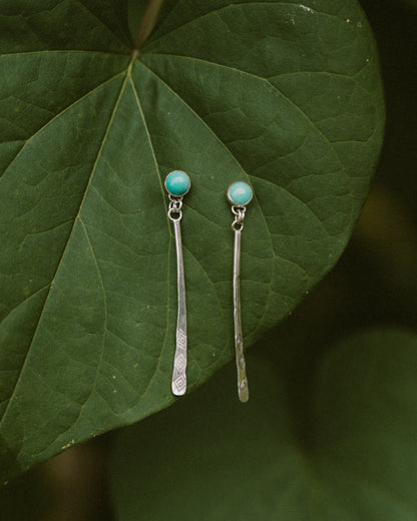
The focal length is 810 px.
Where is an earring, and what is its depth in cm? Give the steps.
Location: (175, 216)
Opposite edges: (177, 170), (179, 395)
Apparent size = √((179 - 177)² + (395 - 170)²) = 225 px
Actual size ≈ 5.4 cm
Distance = focal length · actual size / apparent size = 810 · 5.4 / 225 = 19.4 cm
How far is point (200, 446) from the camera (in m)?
0.241
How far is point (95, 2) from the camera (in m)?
0.194
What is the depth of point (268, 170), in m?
0.199
